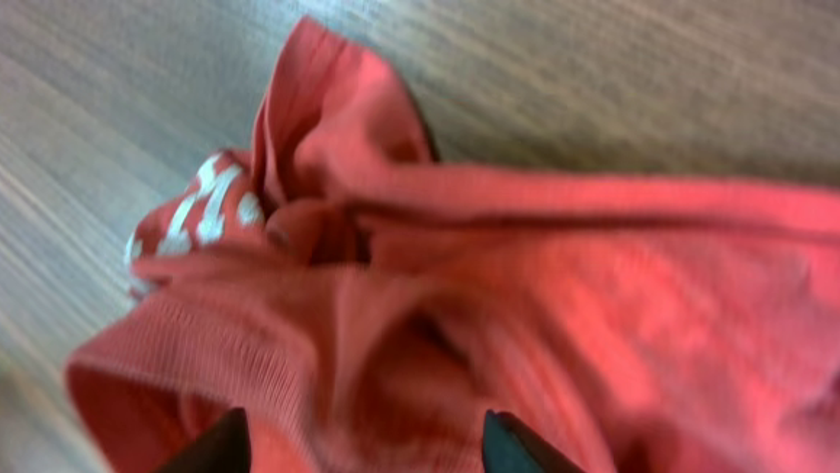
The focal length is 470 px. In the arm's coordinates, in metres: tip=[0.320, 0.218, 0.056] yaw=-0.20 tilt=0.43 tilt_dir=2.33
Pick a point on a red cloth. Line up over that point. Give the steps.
Red cloth: at (611, 305)
Going straight down, the gripper lands at: (416, 375)
Gap right in the image ≈ 0.045 m
Gap up in the image ≈ 0.018 m
Image right, in the arm's axes = (cos(yaw), sin(yaw)) = (cos(-0.20), sin(-0.20)) = (0.980, -0.199)
Image up, in the arm's axes = (-sin(yaw), cos(yaw)) = (0.199, 0.980)
Move = gap right * image right + gap up * image up = 0.045 * (0.980, -0.199) + 0.018 * (0.199, 0.980) = (0.048, 0.009) m
New position = tip + move = (0.320, 0.218) + (0.048, 0.009) = (0.368, 0.227) m
Distance to move = sqrt(0.048^2 + 0.009^2) = 0.049 m
Lined up before moving (within 0.02 m)? 0.049 >= 0.02, so no
